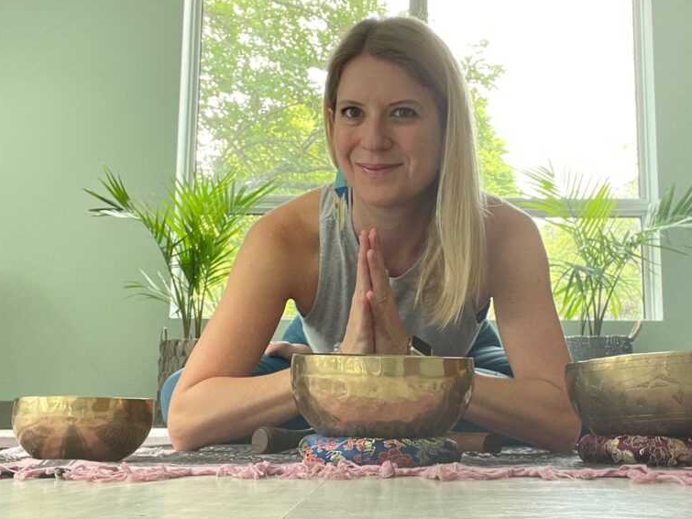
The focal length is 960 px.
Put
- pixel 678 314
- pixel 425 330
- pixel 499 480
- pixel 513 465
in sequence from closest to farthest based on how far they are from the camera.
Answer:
pixel 499 480 → pixel 513 465 → pixel 425 330 → pixel 678 314

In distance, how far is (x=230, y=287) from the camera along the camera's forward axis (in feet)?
5.08

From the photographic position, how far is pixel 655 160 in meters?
4.26

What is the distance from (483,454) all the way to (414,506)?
0.66 metres

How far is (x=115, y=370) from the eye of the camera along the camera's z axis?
13.7ft

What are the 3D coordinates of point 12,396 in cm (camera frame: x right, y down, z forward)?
(-142, 58, 413)

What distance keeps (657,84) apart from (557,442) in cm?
324

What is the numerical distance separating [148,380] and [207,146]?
1143 millimetres

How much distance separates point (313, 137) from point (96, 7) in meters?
1.15

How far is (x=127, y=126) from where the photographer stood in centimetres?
435

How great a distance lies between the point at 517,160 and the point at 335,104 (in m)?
2.81

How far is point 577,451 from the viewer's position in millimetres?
1242

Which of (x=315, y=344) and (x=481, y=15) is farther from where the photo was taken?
(x=481, y=15)

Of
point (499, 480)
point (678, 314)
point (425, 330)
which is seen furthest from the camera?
point (678, 314)

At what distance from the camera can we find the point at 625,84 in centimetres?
451

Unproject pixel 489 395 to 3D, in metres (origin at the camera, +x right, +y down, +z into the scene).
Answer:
(0.20, 0.19, 1.36)

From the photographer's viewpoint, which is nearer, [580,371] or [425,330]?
[580,371]

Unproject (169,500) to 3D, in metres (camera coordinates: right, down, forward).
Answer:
(-0.14, 0.19, 0.77)

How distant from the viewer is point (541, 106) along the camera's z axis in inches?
177

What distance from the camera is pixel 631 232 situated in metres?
4.39

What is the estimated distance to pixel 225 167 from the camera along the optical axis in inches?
179

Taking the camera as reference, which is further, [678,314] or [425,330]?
[678,314]

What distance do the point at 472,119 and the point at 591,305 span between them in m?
2.52
